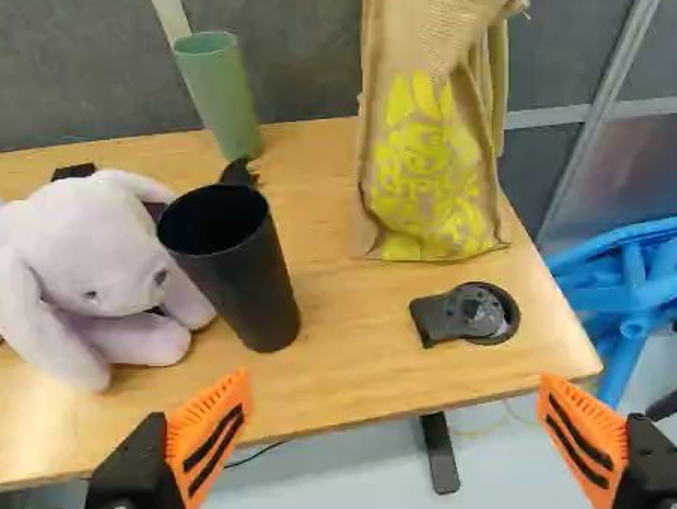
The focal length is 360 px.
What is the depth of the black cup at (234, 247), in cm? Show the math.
Real size ~ 16.5 cm
Edges: (190, 193), (299, 326)
Apparent size = sqrt((299 - 190)**2 + (326 - 193)**2) = 172 px
Distance = focal length * real size / apparent size = 360 * 16.5 / 172 = 34.5 cm
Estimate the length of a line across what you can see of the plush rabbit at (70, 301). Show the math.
Real size ~ 18.6 cm
Edges: (51, 373), (107, 171)
Apparent size = sqrt((107 - 51)**2 + (373 - 171)**2) = 210 px
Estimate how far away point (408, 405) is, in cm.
36.8
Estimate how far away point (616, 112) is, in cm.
86.5
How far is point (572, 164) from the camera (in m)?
0.950
